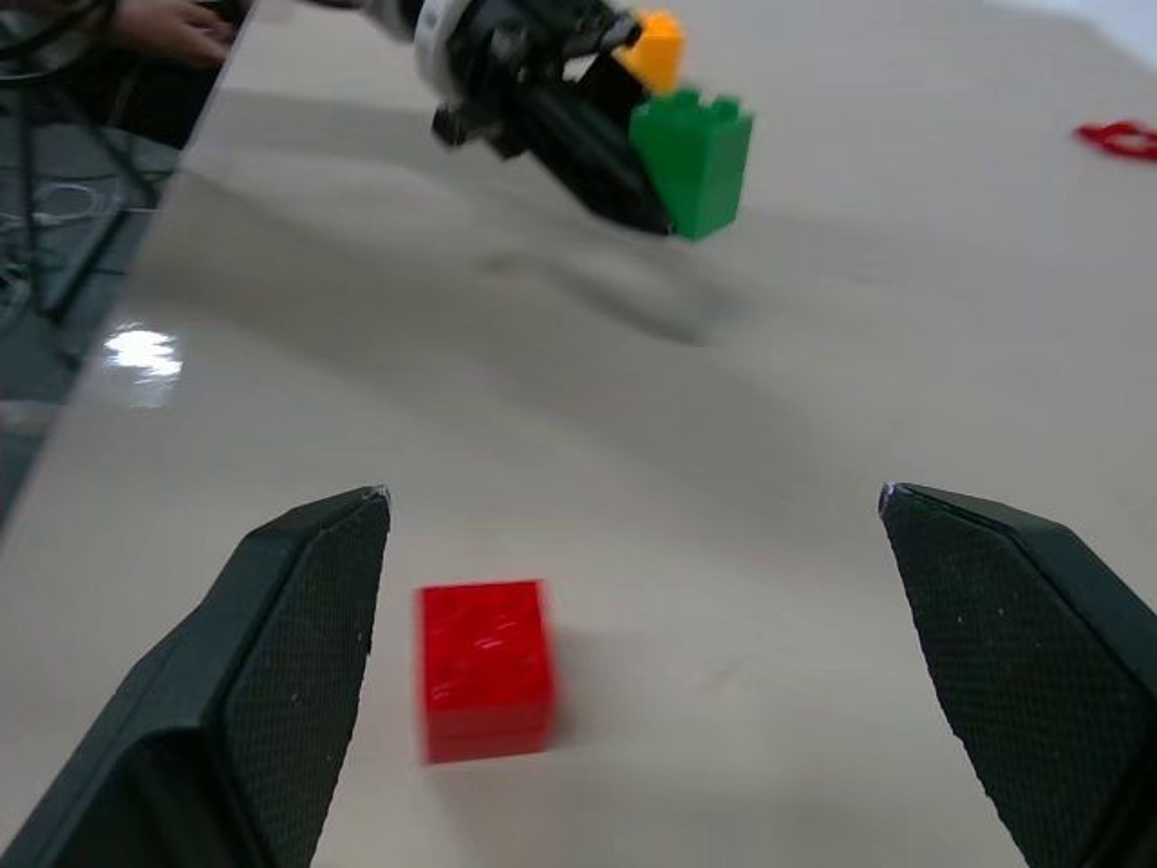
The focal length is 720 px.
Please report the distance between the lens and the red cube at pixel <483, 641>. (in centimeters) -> 16.5 centimeters
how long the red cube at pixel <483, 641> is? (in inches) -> 1.7 inches
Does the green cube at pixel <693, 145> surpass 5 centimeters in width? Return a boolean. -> False
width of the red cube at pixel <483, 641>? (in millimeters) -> 30 millimeters
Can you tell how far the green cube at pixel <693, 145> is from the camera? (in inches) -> 9.5 inches
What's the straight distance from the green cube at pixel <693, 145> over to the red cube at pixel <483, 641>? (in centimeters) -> 17.7 centimeters
